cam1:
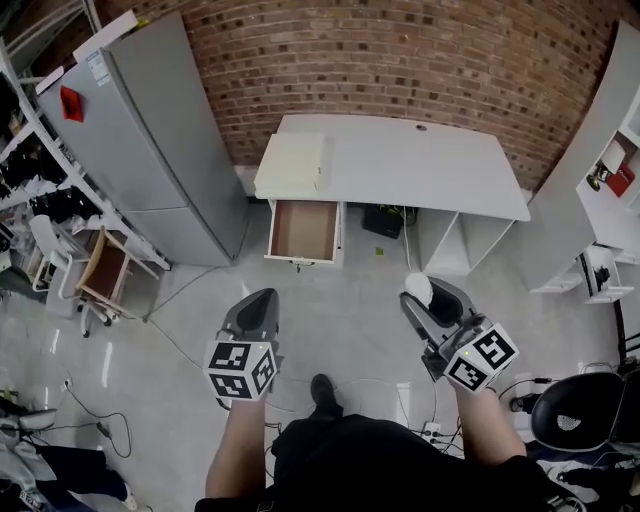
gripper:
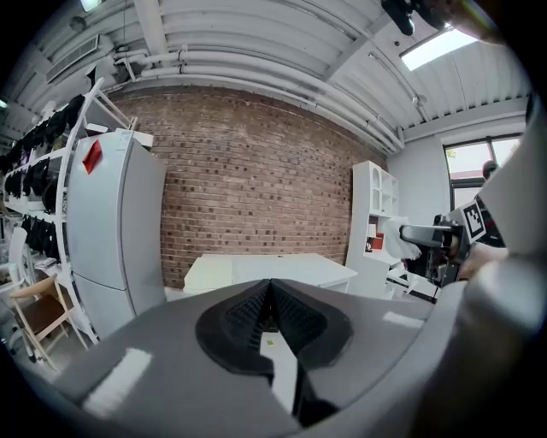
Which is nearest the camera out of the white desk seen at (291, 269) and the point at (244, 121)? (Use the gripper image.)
the white desk seen at (291, 269)
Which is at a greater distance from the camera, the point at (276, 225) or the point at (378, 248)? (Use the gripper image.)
the point at (378, 248)
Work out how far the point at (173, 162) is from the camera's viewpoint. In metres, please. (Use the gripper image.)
0.97 m
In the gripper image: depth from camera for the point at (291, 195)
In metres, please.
1.36 m
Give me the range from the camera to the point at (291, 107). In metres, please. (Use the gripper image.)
1.33 m
